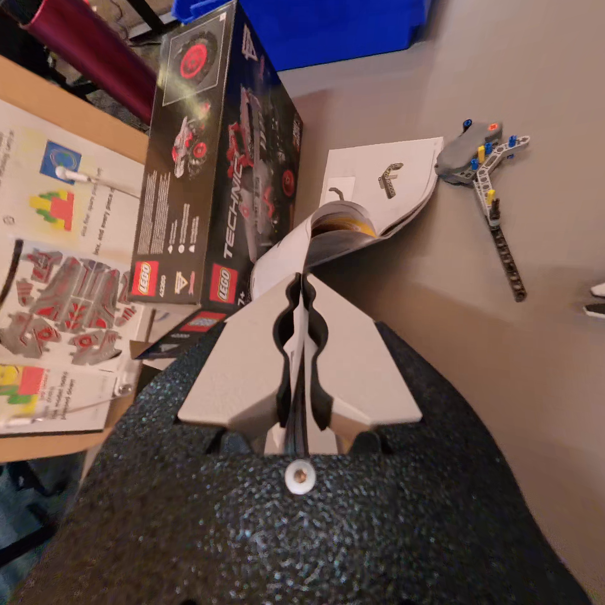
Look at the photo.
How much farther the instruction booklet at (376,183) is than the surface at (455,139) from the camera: 4.9cm.
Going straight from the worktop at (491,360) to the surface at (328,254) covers 17.9cm.
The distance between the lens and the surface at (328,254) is 20.4cm.
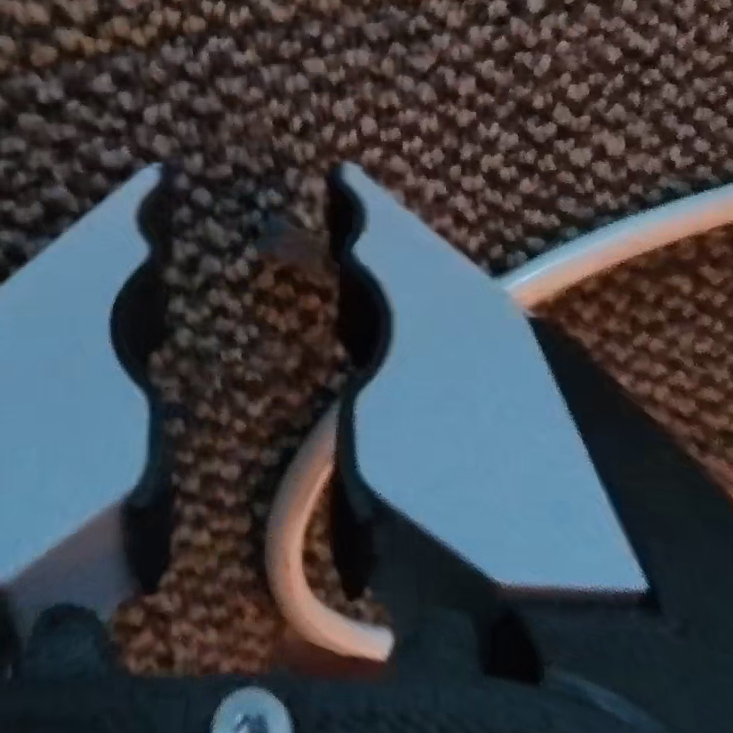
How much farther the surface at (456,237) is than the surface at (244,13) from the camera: 4.1cm.
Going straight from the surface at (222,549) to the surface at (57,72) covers 12.1cm.
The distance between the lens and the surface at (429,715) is 5.7cm.
